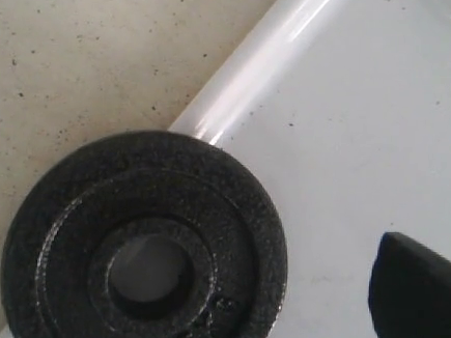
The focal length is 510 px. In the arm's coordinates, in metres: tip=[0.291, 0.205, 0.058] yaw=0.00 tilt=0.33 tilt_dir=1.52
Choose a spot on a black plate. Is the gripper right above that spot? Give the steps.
Black plate: at (147, 272)
Going straight down, the gripper lands at: (158, 230)
Gap right in the picture ≈ -0.003 m
Gap up in the picture ≈ -0.018 m
Picture right, in the arm's axes = (cos(yaw), sin(yaw)) = (cos(0.00), sin(0.00)) = (1.000, 0.000)
Picture up, in the arm's axes = (-sin(yaw), cos(yaw)) = (0.000, 1.000)
Move = gap right × picture right + gap up × picture up = -0.003 × (1.000, 0.000) + (-0.018) × (0.000, 1.000) = (-0.003, -0.018) m
New position = tip + move = (0.291, 0.205) + (-0.003, -0.018) = (0.288, 0.187) m
Length of the move = √((-0.003)² + (-0.018)²) = 0.018 m
Lined up (within 0.02 m)? 0.018 < 0.02, so yes
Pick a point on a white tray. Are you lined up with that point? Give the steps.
White tray: at (374, 110)
Going straight down, the gripper lands at: (158, 230)
Gap right in the picture ≈ 0.079 m
Gap up in the picture ≈ 0.039 m
Picture right, in the arm's axes = (cos(yaw), sin(yaw)) = (cos(0.00), sin(0.00)) = (1.000, 0.000)
Picture up, in the arm's axes = (-sin(yaw), cos(yaw)) = (0.000, 1.000)
Move = gap right × picture right + gap up × picture up = 0.079 × (1.000, 0.000) + 0.039 × (0.000, 1.000) = (0.079, 0.039) m
New position = tip + move = (0.291, 0.205) + (0.079, 0.039) = (0.370, 0.244) m
Length of the move = √(0.079² + 0.039²) = 0.088 m
Lined up (within 0.02 m)? 0.088 ≥ 0.02, so no
